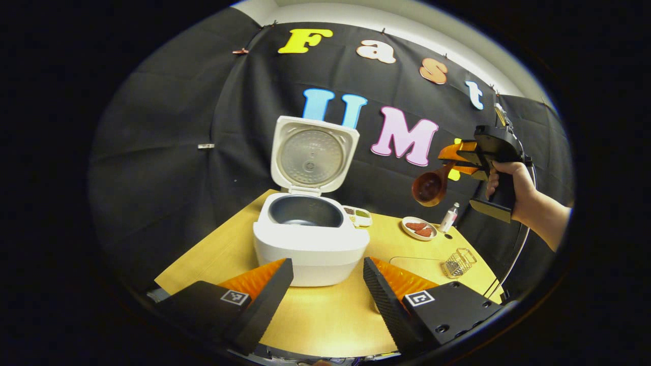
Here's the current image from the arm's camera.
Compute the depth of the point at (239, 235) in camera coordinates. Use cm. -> Estimated at 46 centimeters.
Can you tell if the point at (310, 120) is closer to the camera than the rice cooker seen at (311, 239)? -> No
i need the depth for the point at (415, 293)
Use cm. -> The depth is 7 centimeters.
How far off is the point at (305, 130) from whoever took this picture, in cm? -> Approximately 43 centimeters.
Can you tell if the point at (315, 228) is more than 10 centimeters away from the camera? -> Yes
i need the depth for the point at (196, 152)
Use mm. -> About 653 millimeters from the camera.
